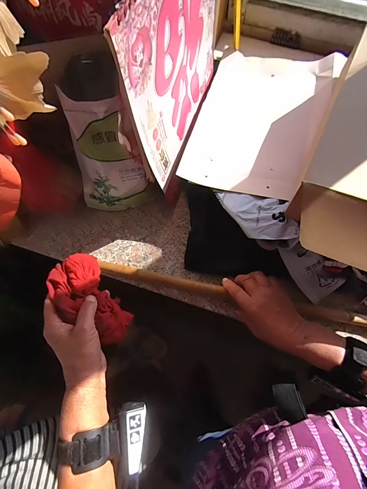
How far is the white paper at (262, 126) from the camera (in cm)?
52.0
